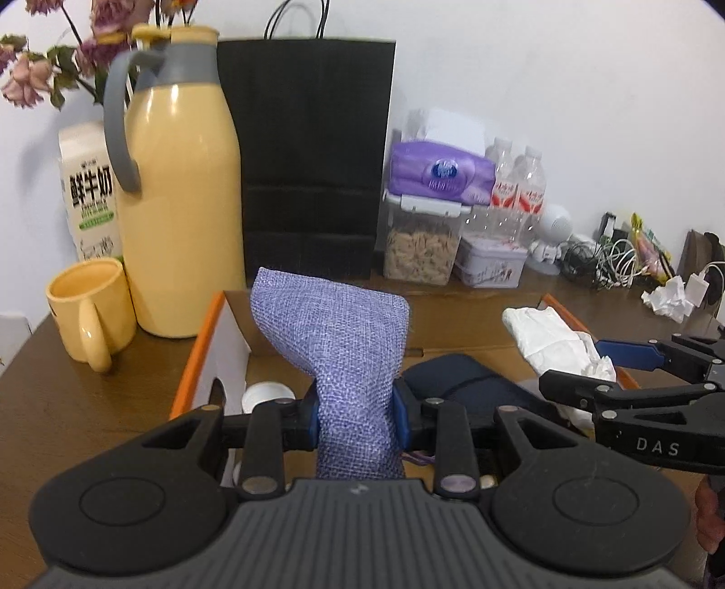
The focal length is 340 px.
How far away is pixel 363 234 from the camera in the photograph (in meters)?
0.445

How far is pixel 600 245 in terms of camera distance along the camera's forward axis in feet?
1.923

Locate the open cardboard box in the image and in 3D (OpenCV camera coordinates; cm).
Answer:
(200, 349), at (-10.4, 3.1, 20.2)

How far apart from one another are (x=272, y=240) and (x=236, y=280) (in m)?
0.102

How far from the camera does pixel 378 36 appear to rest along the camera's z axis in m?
0.398

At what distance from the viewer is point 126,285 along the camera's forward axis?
28.9 centimetres

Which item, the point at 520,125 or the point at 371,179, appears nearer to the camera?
the point at 371,179

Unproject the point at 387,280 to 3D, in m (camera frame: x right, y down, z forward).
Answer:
(0.039, -0.032, 0.477)

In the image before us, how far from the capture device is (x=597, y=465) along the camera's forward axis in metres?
0.055

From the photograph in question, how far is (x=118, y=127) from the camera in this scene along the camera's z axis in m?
0.182

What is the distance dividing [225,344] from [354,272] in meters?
0.249

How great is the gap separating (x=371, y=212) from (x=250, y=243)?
165 mm

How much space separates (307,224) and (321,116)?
14.1 cm

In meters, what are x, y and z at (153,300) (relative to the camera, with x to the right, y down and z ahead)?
(-0.206, -0.002, 0.292)

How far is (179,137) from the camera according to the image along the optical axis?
0.768 feet

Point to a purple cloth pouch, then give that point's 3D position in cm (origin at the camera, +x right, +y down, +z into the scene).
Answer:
(338,335), at (-0.9, 1.3, 13.7)

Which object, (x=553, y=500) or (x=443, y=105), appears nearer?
(x=553, y=500)

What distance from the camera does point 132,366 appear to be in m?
0.271
